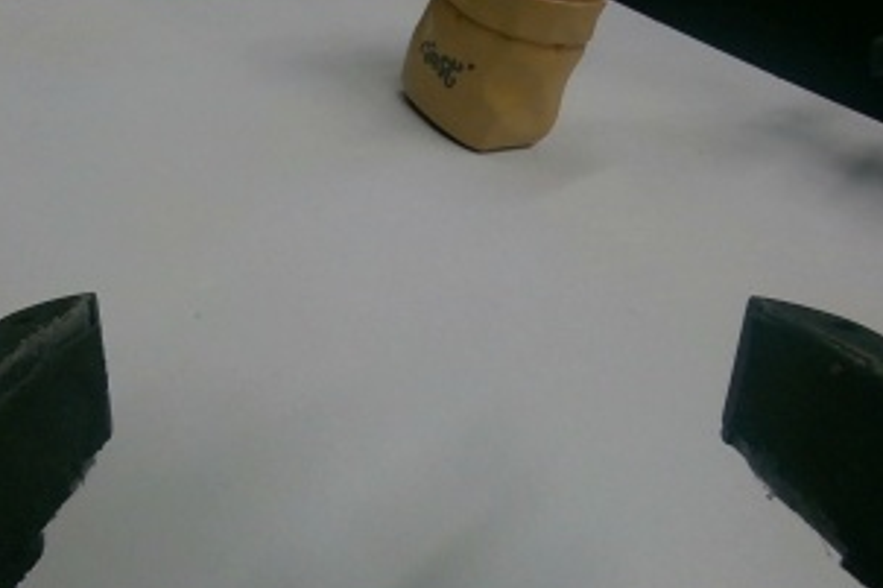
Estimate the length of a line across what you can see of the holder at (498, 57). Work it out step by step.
Real span ≈ 7.5 cm
Opposite edges: (426, 13), (568, 73)
Apparent span = √((568 − 426)² + (73 − 13)²) = 154 px
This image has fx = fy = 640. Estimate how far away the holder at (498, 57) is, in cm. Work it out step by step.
Depth = focal length × real span / apparent span = 640 × 7.5 / 154 = 31.2 cm
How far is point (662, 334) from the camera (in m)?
0.242
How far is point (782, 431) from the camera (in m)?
0.079
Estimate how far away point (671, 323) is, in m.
0.250
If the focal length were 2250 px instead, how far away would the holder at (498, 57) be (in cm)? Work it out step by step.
Depth = focal length × real span / apparent span = 2250 × 7.5 / 154 = 109.6 cm
